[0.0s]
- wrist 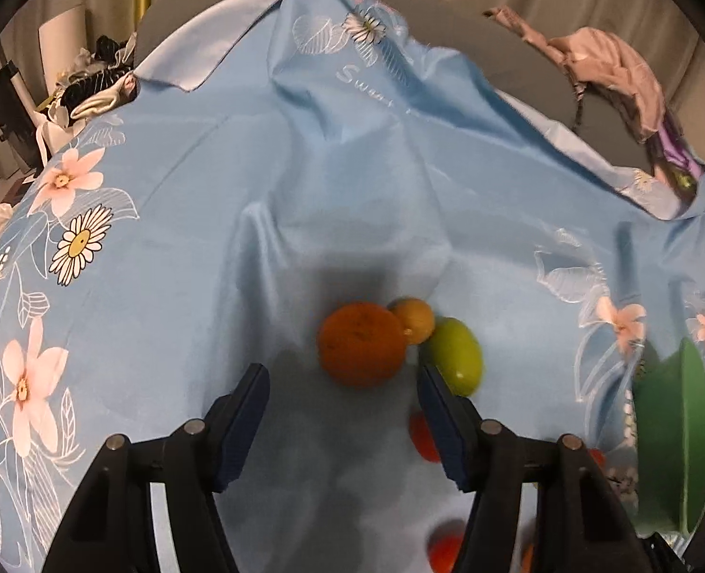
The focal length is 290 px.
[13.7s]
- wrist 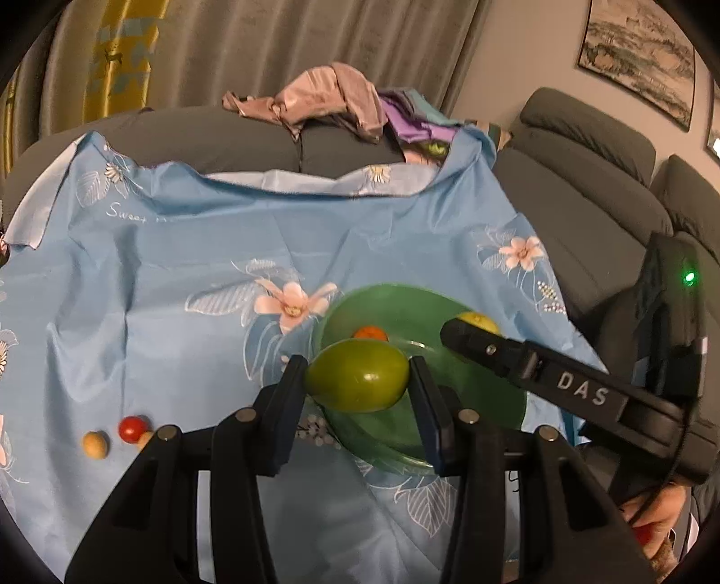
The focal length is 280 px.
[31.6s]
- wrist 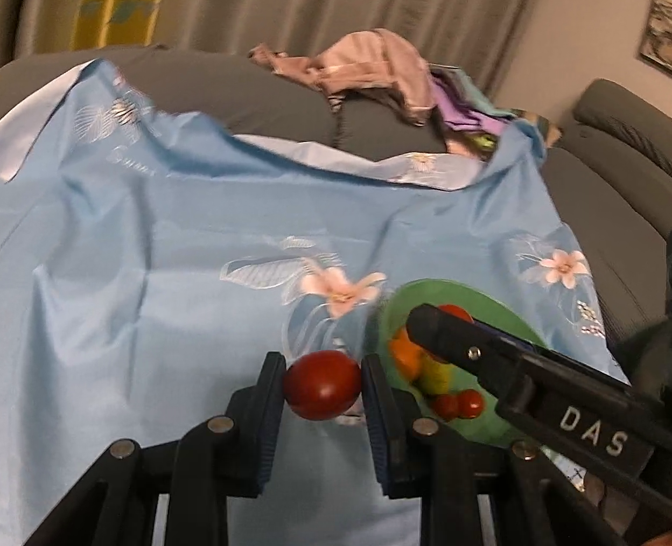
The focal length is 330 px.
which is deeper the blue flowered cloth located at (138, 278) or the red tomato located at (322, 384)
blue flowered cloth

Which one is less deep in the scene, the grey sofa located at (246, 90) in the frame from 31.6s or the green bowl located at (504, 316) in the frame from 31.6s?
green bowl

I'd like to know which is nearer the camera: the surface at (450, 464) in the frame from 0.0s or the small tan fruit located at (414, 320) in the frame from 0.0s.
surface at (450, 464) in the frame from 0.0s

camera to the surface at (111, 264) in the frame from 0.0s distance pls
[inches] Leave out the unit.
5.6

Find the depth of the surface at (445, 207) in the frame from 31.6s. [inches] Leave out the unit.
24.5

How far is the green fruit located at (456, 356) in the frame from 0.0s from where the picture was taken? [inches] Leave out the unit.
5.3

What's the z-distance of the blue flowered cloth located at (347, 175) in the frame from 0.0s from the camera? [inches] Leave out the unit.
8.1

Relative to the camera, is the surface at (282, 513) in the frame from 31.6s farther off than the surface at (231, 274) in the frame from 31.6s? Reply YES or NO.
NO

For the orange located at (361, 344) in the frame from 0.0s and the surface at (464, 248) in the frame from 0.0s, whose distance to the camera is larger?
surface at (464, 248) in the frame from 0.0s

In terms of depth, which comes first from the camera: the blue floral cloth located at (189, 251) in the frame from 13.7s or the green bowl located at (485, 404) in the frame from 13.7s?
green bowl

